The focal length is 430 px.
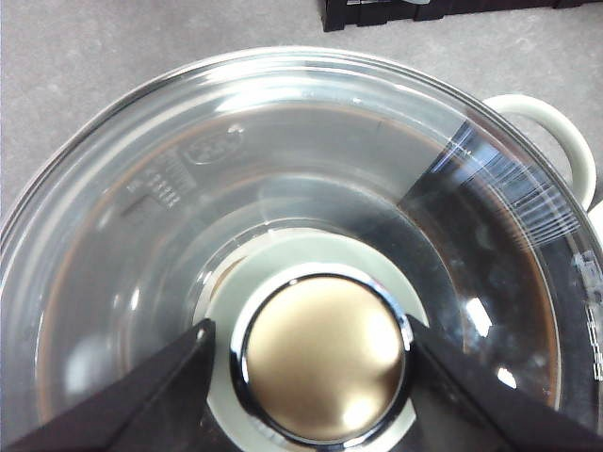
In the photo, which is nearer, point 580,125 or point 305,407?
point 305,407

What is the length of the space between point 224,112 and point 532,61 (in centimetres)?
29.0

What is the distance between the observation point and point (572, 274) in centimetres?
17.5

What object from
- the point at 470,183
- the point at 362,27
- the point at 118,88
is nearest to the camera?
the point at 470,183

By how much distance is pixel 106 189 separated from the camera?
17.6 centimetres

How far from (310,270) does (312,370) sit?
2.4 cm

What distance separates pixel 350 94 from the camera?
0.18 meters

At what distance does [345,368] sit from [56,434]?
59 millimetres

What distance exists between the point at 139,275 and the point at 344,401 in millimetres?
153

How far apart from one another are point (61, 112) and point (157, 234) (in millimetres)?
174

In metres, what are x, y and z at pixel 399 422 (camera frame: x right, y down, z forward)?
(0.024, 0.057, 0.123)

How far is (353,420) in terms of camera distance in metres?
0.10

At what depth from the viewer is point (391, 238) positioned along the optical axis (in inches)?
9.93

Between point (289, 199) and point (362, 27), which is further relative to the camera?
point (362, 27)

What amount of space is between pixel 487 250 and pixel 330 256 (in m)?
0.12

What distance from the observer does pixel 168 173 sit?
0.629ft

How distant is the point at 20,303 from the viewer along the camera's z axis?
161 millimetres

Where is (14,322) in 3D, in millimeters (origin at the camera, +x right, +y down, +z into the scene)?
(-111, 36, 160)

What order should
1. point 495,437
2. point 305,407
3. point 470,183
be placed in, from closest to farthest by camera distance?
point 495,437
point 305,407
point 470,183

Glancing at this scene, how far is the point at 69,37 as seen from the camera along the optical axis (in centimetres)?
33.3

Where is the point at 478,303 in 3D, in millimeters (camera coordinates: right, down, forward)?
(89, 42, 232)

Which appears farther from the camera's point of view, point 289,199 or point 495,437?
point 289,199

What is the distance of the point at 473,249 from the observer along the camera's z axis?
21.6 centimetres
